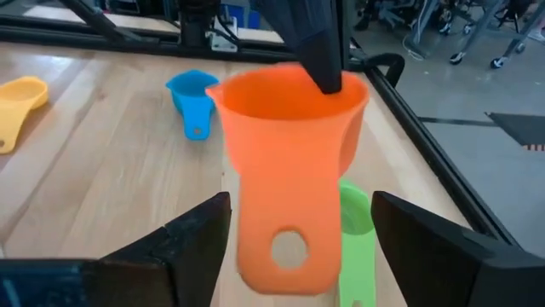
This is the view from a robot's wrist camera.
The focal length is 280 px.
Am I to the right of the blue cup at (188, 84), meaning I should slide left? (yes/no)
yes
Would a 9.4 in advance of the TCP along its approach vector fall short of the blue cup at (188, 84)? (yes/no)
yes
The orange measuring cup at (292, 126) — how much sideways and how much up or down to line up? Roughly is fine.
0 in left, 1 in up
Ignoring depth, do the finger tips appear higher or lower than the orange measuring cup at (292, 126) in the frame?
lower
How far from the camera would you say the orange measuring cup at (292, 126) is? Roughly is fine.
~4 in
